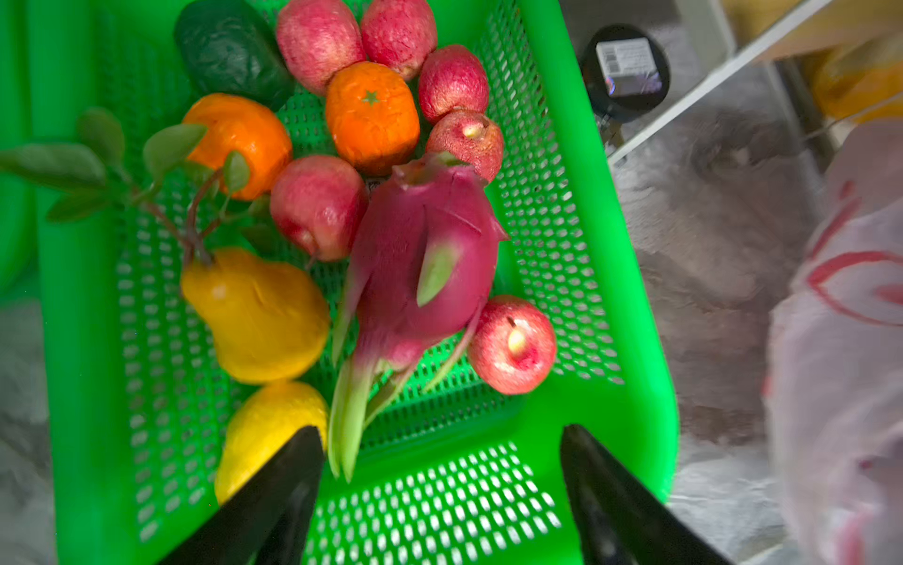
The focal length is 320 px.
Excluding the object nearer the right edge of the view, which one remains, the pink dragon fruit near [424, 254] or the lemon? the lemon
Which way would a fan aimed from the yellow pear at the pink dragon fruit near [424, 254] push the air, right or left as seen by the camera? right
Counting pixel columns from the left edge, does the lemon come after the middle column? no
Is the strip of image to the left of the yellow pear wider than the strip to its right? no
